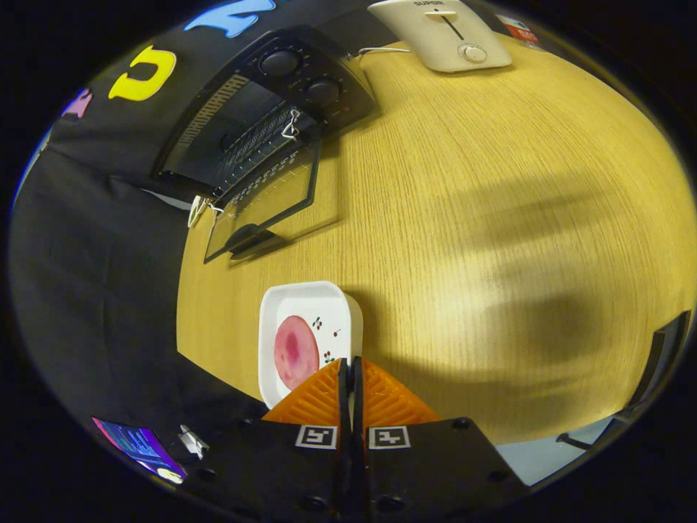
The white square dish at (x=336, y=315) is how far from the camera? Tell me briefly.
The white square dish at (x=336, y=315) is at a depth of 7.0 inches.

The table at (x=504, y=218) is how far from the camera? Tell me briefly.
The table at (x=504, y=218) is at a depth of 5.5 inches.

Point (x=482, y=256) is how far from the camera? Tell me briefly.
Point (x=482, y=256) is at a depth of 5.7 inches.

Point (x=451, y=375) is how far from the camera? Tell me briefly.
Point (x=451, y=375) is at a depth of 5.4 inches.

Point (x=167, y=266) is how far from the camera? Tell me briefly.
Point (x=167, y=266) is at a depth of 34.3 inches.

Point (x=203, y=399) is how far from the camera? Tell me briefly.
Point (x=203, y=399) is at a depth of 29.6 inches.

